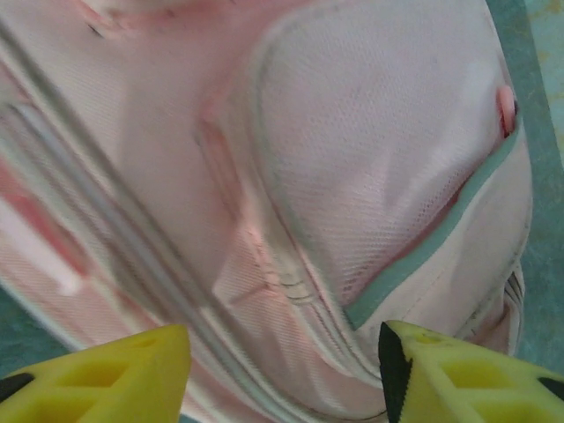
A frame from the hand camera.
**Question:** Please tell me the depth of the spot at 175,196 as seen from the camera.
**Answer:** 10.2 cm

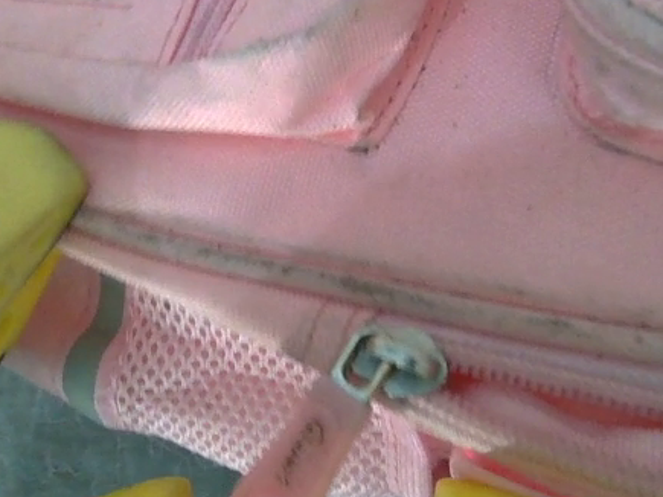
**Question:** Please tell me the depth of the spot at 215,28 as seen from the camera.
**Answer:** 11.4 cm

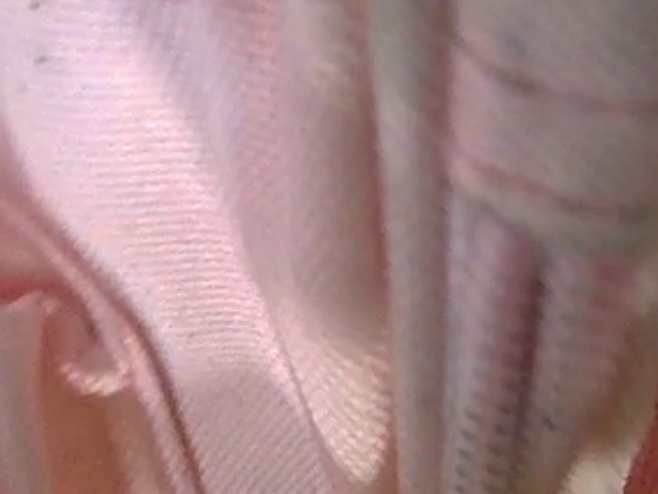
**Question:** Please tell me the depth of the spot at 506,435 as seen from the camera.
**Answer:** 7.0 cm

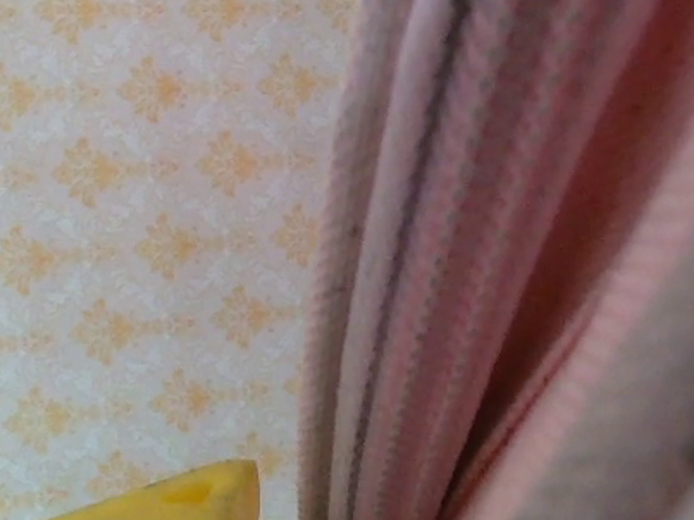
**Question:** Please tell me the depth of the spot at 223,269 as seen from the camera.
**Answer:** 62.6 cm

